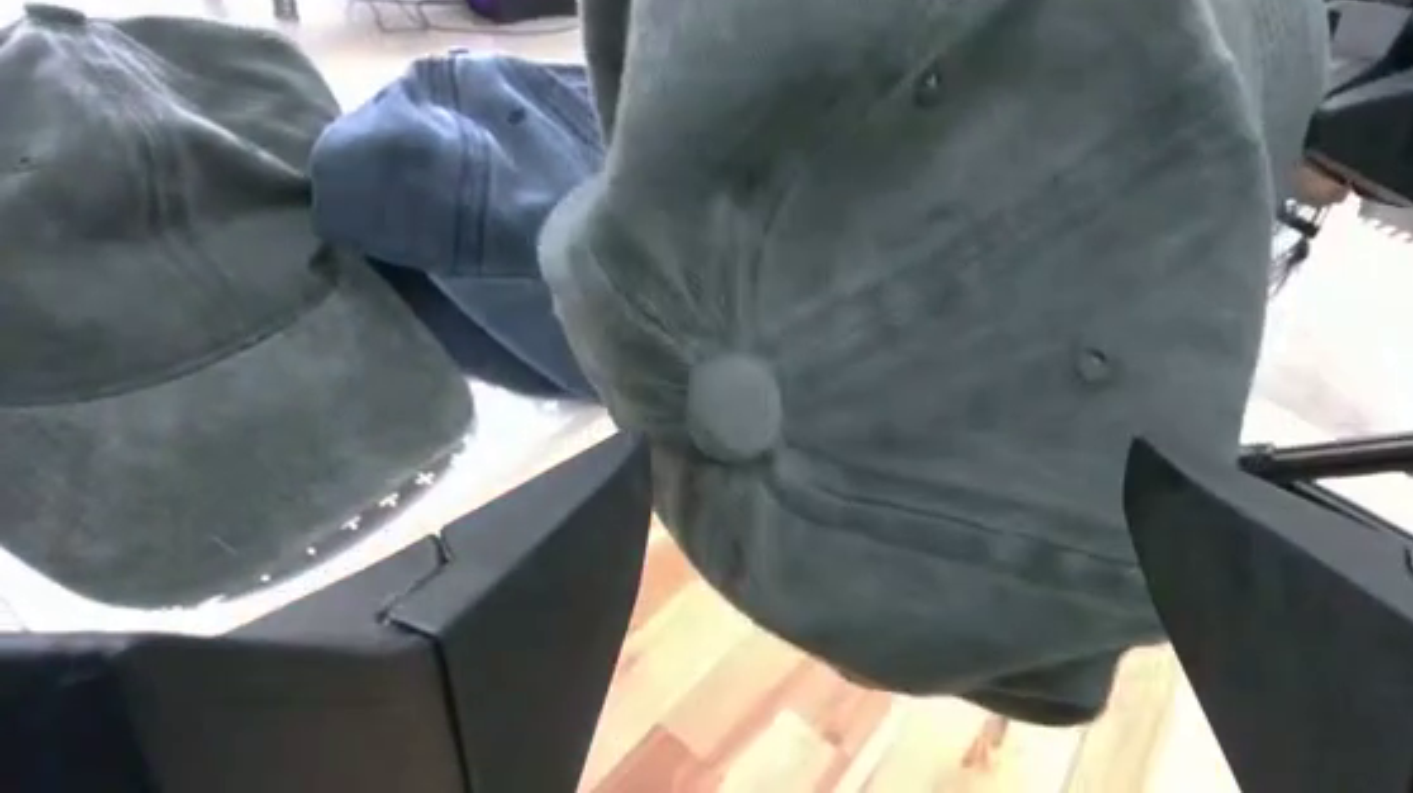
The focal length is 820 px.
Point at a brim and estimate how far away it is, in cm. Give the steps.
Pixel: (183, 485)
Edges: (193, 373), (282, 574)
Apparent size = sqrt((282 - 193)^2 + (574 - 373)^2) = 220 px
Real size: about 7.2 cm
Depth = focal length * real size / apparent size = 820 * 7.2 / 220 = 26.8 cm
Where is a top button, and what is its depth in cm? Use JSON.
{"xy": [77, 16], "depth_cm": 28.3}
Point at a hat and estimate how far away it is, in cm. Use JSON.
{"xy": [234, 391], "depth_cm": 26.3}
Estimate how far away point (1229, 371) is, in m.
0.132
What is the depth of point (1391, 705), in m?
0.064
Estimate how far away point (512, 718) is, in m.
0.070
